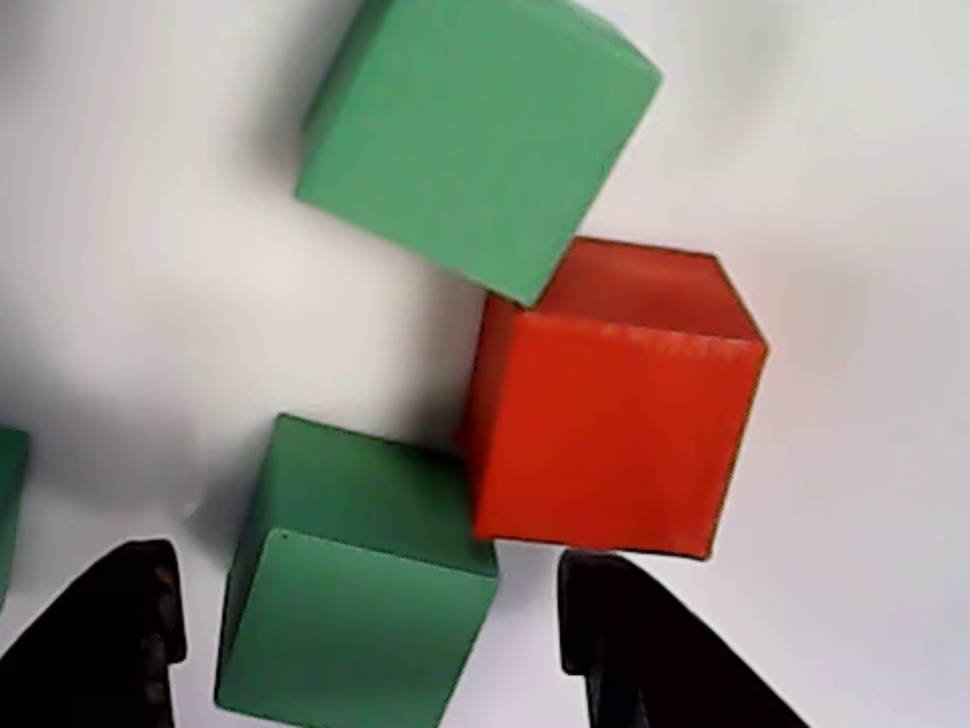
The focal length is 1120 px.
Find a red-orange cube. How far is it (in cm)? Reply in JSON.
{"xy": [611, 393], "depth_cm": 9.2}
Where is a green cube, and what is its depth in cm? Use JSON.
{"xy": [360, 581], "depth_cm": 9.5}
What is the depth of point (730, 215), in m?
0.10
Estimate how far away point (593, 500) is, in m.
0.10
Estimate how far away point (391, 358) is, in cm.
10.8
